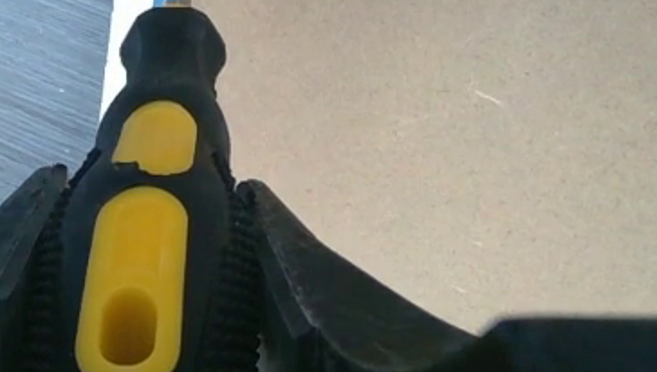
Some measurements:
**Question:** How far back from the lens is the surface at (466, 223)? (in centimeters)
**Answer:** 27.7

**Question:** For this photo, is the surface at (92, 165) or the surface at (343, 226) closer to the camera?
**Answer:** surface at (92, 165)

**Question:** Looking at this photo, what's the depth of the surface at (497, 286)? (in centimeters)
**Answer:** 28.8

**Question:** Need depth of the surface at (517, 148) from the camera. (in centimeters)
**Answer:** 25.6

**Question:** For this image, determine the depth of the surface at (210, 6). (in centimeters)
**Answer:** 25.9

